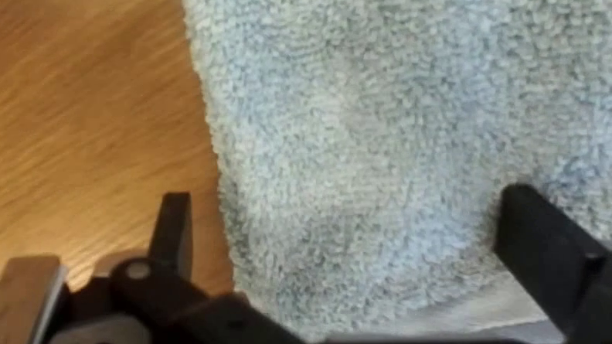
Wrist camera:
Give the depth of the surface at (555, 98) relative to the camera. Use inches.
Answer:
6.3 in
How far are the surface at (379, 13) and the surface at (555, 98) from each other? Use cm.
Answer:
5.3 cm
